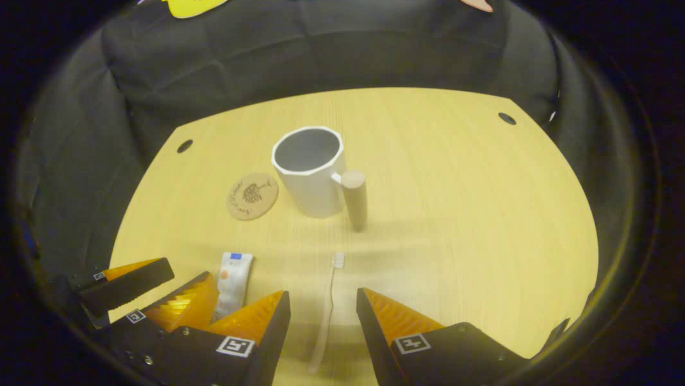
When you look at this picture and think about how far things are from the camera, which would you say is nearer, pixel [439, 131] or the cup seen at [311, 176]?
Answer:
Between the cup seen at [311, 176] and pixel [439, 131], the nearer to the camera turns out to be the cup seen at [311, 176].
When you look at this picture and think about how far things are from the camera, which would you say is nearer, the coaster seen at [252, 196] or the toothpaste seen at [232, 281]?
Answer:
Between the toothpaste seen at [232, 281] and the coaster seen at [252, 196], the nearer to the camera turns out to be the toothpaste.
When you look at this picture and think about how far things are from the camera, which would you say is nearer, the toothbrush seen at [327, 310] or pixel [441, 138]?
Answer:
Between pixel [441, 138] and the toothbrush seen at [327, 310], the nearer to the camera turns out to be the toothbrush seen at [327, 310].
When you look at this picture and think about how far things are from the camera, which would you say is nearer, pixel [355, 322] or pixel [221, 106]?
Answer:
Between pixel [221, 106] and pixel [355, 322], the nearer to the camera turns out to be pixel [355, 322].
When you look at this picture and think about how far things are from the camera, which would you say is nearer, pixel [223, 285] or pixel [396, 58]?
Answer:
Between pixel [396, 58] and pixel [223, 285], the nearer to the camera turns out to be pixel [223, 285].
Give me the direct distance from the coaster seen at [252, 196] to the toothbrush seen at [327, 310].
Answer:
distance from the coaster seen at [252, 196] to the toothbrush seen at [327, 310] is roughly 210 mm
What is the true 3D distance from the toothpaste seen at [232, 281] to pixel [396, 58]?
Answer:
From the toothpaste seen at [232, 281] to pixel [396, 58] it is 668 mm.
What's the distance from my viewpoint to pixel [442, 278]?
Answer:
From where the picture was taken, pixel [442, 278] is about 203 mm away.
